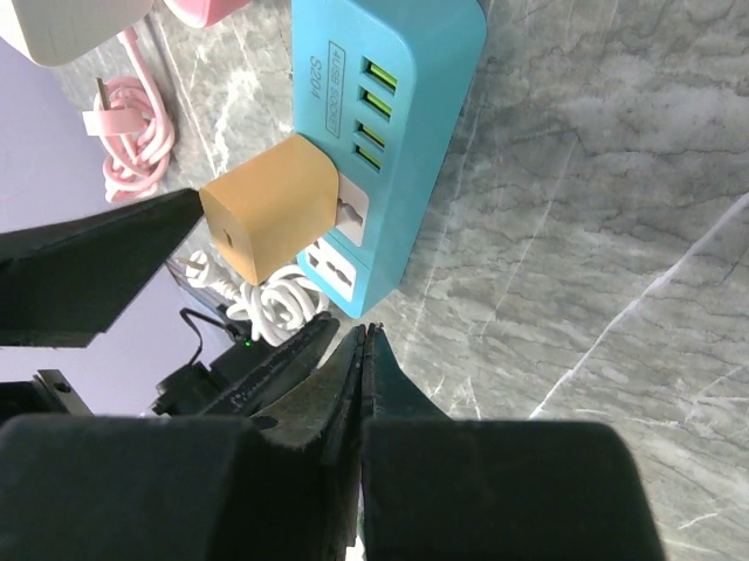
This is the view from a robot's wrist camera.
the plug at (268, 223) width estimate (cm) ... 3.8
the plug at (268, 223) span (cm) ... 5.5
